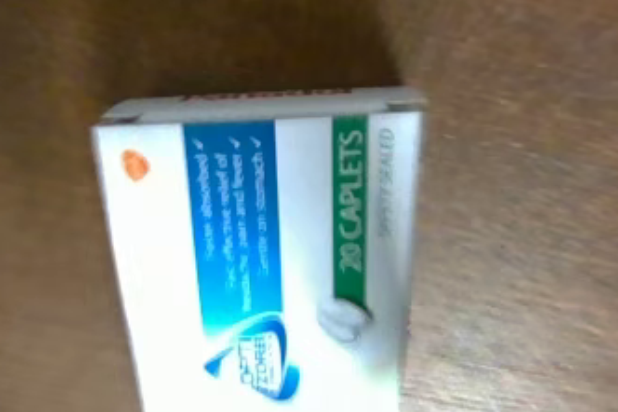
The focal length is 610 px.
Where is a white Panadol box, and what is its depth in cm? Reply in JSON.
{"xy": [259, 181], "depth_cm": 8.3}
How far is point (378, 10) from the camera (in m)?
0.108
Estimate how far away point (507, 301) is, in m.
0.129
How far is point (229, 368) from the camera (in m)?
0.096
